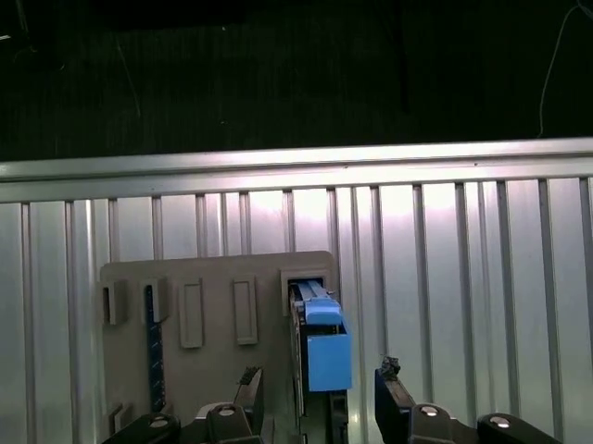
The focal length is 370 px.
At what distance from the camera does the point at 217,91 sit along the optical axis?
1134 millimetres

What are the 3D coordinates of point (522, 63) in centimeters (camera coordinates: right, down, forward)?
(72.3, -52.3, 116.1)

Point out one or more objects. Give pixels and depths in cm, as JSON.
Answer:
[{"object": "disk", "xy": [326, 356], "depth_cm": 17.3}]

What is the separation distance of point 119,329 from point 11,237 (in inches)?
5.10

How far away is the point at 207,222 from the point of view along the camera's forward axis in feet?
1.086

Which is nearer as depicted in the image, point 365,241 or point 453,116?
point 365,241

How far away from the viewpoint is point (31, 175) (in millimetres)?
326

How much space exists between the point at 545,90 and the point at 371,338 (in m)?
1.231

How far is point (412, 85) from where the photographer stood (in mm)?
1148

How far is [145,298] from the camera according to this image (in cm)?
29.5

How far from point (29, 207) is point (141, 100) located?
0.914m

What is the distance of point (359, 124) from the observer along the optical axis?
1138 mm

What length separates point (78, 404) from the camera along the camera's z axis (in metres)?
0.323

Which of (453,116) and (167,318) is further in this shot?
(453,116)

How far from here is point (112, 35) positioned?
1126mm

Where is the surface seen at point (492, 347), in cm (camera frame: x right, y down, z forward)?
(18.0, 11.1, 33.3)

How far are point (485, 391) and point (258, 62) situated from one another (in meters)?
1.089
